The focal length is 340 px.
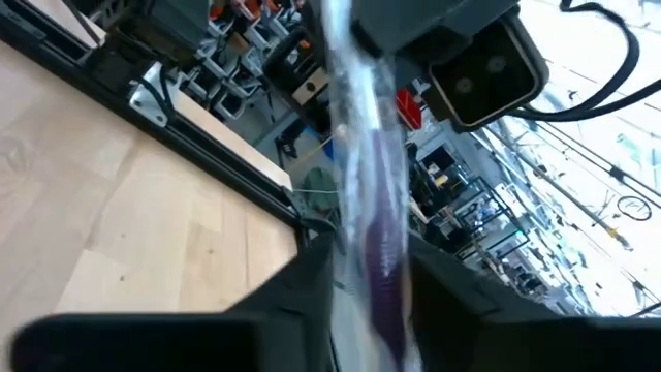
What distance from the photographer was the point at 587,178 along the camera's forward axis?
4184 mm

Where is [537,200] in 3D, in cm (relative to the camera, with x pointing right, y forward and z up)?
(283.1, 455.1, -17.9)

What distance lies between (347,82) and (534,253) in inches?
212.62

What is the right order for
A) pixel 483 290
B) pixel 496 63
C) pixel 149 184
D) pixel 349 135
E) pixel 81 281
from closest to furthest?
pixel 483 290 < pixel 349 135 < pixel 496 63 < pixel 81 281 < pixel 149 184

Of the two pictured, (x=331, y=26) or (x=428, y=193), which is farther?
(x=428, y=193)

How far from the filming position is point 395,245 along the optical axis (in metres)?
0.087

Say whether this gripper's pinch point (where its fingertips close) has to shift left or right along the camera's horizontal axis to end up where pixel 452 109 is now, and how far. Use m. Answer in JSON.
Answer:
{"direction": "right", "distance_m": 0.056}

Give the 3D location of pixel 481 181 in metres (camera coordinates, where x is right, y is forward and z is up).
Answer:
(2.137, 4.733, 0.094)

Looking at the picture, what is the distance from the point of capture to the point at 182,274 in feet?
1.139

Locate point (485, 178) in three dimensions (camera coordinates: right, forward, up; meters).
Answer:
(2.188, 4.714, 0.137)

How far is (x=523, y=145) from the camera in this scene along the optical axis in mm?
4581

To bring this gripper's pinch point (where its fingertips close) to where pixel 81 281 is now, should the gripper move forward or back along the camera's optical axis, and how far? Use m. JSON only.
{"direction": "forward", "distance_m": 0.154}

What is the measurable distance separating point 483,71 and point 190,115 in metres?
0.506

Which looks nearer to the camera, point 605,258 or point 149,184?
point 149,184

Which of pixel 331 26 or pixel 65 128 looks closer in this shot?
pixel 331 26

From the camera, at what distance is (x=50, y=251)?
0.845ft

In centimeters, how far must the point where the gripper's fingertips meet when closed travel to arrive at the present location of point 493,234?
519.6

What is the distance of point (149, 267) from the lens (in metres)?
0.320

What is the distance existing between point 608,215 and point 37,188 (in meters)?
5.200

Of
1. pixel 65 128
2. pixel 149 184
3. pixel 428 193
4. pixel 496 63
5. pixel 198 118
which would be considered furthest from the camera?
pixel 428 193

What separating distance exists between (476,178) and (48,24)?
4.970 metres

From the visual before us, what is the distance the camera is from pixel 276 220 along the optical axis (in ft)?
1.917

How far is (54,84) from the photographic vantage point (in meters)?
0.368

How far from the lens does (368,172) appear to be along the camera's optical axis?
0.088m

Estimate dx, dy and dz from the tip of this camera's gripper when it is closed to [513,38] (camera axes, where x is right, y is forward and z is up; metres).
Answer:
(0.077, 0.049, 0.090)

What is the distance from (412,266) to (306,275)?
0.098 ft

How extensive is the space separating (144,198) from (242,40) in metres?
1.784
